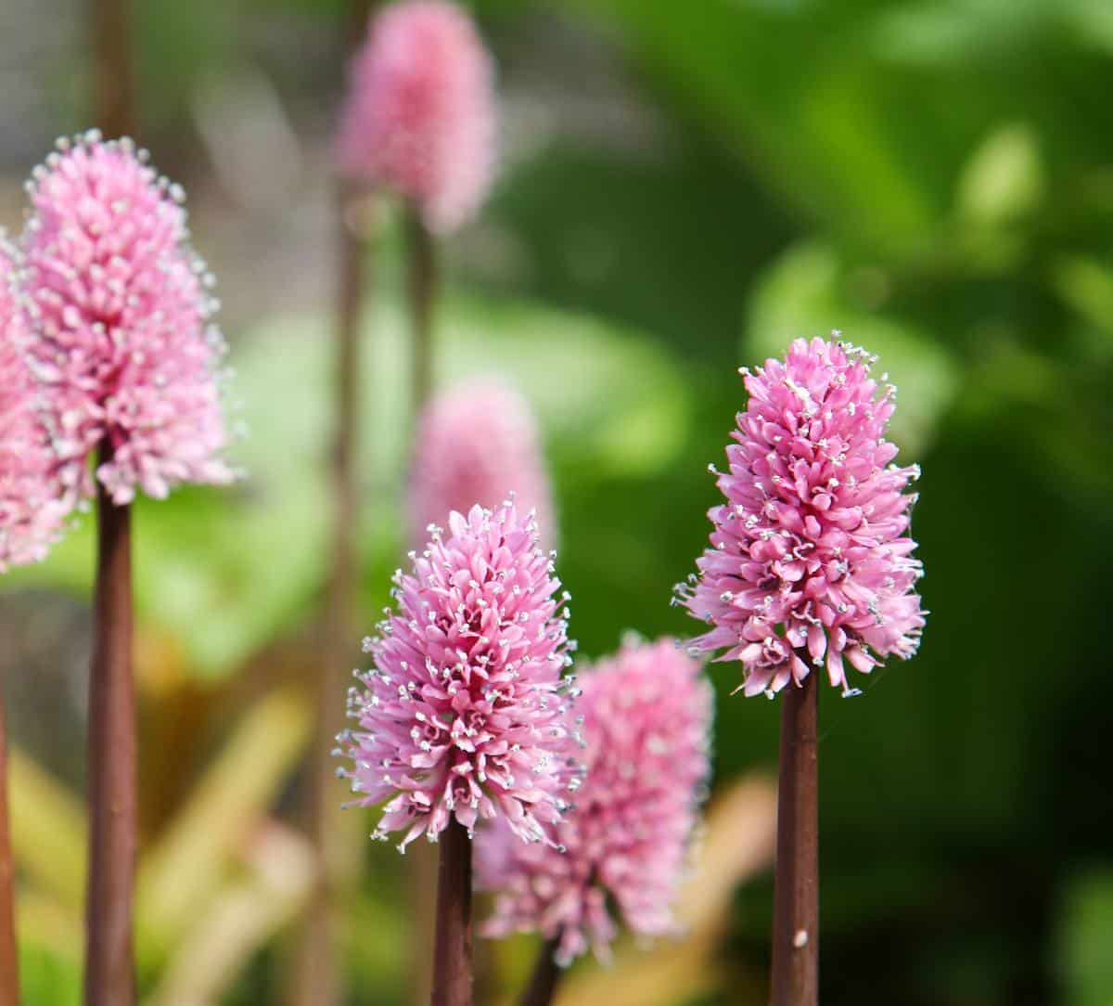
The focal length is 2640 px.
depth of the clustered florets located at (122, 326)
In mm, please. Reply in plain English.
Approximately 362 millimeters.
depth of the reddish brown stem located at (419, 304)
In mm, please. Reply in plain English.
Approximately 574 millimeters.
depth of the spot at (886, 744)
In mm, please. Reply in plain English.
Approximately 803 millimeters.
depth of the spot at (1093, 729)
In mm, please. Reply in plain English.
Approximately 833 millimeters.
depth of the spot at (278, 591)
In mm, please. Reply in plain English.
Approximately 769 millimeters.
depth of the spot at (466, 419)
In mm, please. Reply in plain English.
Approximately 543 millimeters.
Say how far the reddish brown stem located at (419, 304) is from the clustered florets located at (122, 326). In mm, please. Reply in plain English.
Straight line: 215 millimeters.
